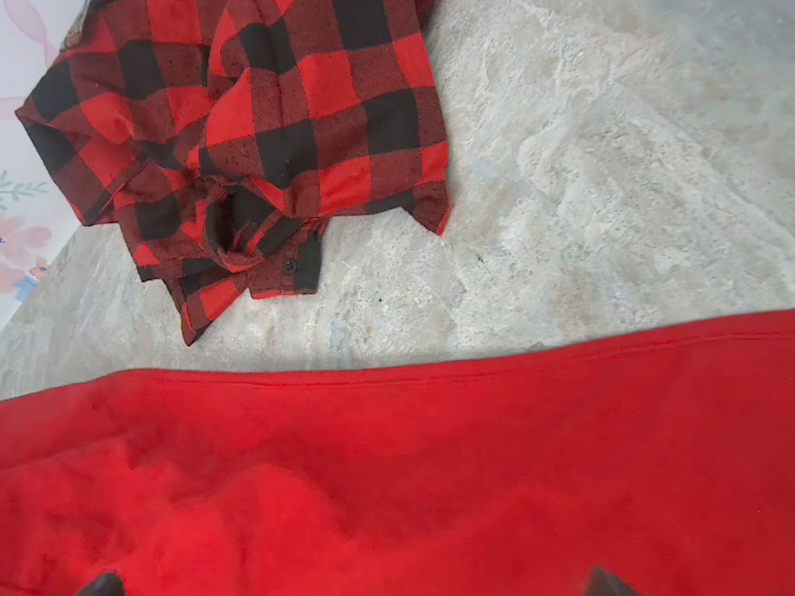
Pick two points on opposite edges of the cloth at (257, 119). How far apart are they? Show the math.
Physical size: about 34.1 cm
Opposite edges: (79, 217), (420, 31)
Apparent size = sqrt((420 - 79)^2 + (217 - 31)^2) = 388 px
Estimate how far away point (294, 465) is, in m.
0.339
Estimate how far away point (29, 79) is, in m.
0.542
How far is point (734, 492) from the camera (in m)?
0.221
